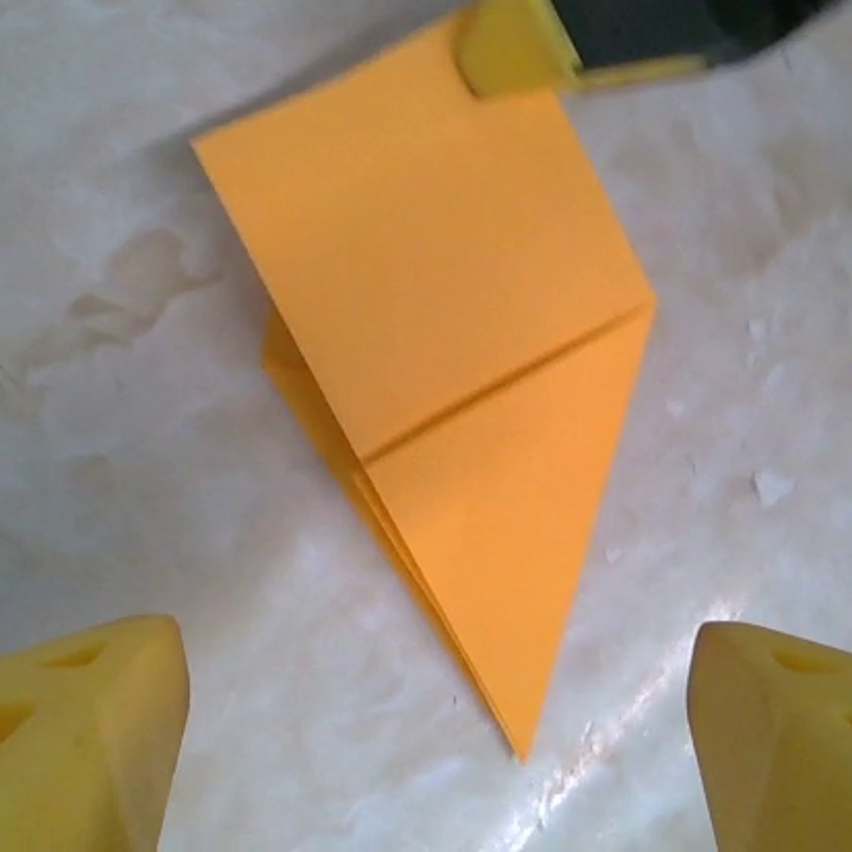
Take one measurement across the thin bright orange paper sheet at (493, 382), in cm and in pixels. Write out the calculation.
True size ≈ 10.5 cm
Edges: (328, 462), (653, 305)
Size in pixels = √((653 − 328)² + (462 − 305)²) = 361 px
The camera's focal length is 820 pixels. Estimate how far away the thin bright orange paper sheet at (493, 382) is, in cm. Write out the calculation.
Distance from the camera = focal length × true size ÷ size in pixels = 820 × 10.5 ÷ 361 = 23.9 cm
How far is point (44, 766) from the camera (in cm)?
6.3
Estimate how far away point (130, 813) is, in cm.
7.9
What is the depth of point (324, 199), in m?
0.219
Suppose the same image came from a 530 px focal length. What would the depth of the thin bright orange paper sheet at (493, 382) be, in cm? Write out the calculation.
Distance from the camera = focal length × true size ÷ size in pixels = 530 × 10.5 ÷ 361 = 15.4 cm
